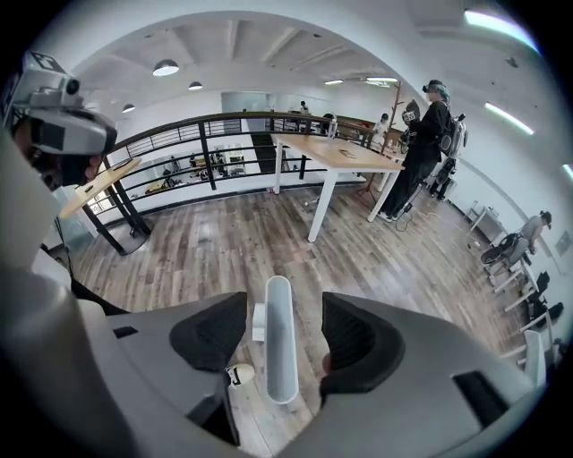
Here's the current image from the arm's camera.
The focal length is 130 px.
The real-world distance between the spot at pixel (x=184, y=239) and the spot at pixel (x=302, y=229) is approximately 3.9 feet.
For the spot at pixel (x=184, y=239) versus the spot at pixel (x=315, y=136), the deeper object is the spot at pixel (x=315, y=136).
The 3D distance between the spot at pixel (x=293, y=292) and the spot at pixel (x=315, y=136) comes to 5.6 feet.
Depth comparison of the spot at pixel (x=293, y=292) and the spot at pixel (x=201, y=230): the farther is the spot at pixel (x=201, y=230).
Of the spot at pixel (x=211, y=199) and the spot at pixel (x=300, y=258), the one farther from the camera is the spot at pixel (x=211, y=199).
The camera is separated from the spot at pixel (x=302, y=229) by 4.5 feet.
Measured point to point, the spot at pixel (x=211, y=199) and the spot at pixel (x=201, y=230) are 1.8 feet apart.
